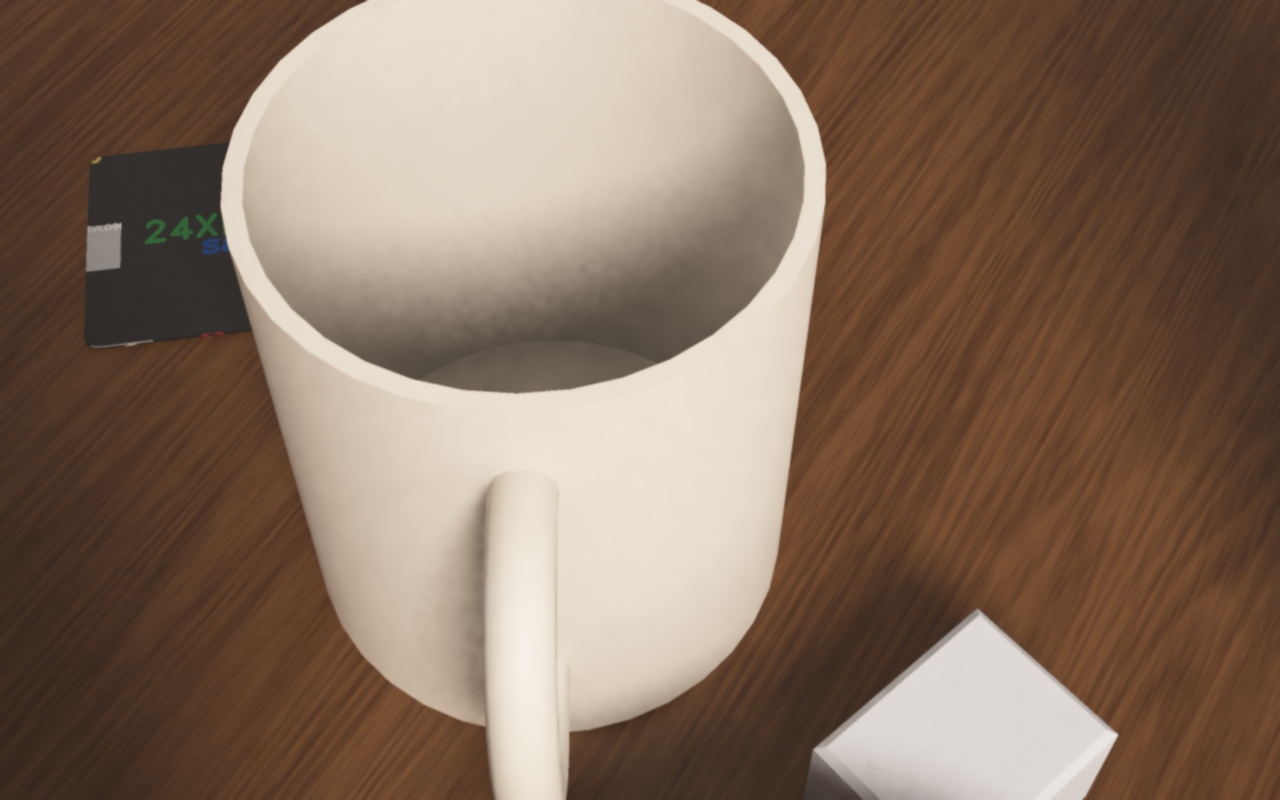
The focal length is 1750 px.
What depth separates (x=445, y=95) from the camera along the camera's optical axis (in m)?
0.295

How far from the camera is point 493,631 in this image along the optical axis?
0.230m

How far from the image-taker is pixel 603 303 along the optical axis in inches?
13.55

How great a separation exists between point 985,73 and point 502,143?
0.483 feet

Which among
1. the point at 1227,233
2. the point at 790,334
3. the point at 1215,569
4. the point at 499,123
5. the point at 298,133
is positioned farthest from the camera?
the point at 1227,233

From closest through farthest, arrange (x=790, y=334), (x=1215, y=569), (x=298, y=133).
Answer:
1. (x=790, y=334)
2. (x=298, y=133)
3. (x=1215, y=569)

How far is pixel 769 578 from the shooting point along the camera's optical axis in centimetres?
32.3

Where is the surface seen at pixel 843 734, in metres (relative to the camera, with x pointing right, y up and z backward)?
(0.033, -0.054, -0.280)

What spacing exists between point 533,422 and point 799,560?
0.369ft

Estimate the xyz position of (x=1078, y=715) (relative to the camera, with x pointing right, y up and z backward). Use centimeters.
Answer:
(7.1, -5.1, -28.2)

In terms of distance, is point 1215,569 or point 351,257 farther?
point 1215,569

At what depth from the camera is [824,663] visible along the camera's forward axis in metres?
0.319

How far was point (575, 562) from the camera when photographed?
0.262 metres

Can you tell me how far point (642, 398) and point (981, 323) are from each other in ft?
0.492

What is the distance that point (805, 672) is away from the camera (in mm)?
318

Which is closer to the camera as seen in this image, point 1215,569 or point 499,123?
point 499,123

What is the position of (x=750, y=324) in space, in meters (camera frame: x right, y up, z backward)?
(0.015, 0.010, -0.238)

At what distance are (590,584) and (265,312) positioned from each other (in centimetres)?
6.6

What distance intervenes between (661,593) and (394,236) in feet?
0.277

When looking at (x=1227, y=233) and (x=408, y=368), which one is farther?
(x=1227, y=233)

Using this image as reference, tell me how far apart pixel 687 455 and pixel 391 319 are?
3.87 inches

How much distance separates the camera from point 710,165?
296mm

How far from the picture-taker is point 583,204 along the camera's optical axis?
1.056 feet
